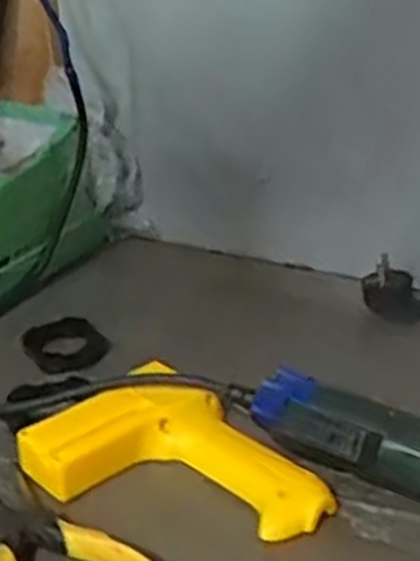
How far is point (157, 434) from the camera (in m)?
0.450
